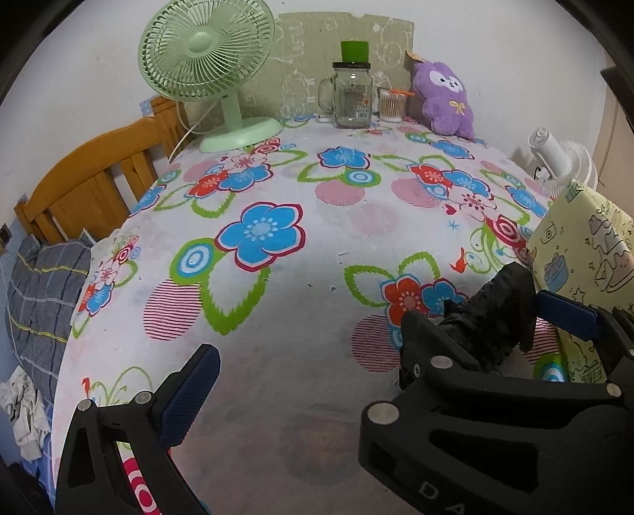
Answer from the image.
**Distance between the surface at [232, 197] and the surface at [192, 448] please
In centimeters, please.**
24.7 centimetres

**depth from camera for the surface at [119, 197]
In centimeters, please.**
52.9 centimetres

**Tell me how far it is between the surface at [428, 322] and the surface at [232, 397]. In centimeters, please.**
11.3 centimetres

**Out of the surface at [232, 397] and the surface at [428, 322], which one is the farther away?**
the surface at [232, 397]

**Is the camera more than 9 centimetres away from the surface at [304, 401]?**
yes

**Quick one: the surface at [524, 242] or the surface at [192, 448], which is farther out from the camera?**
the surface at [524, 242]

**I need to know if the surface at [232, 197] is closer than 10 centimetres to the camera.**
no

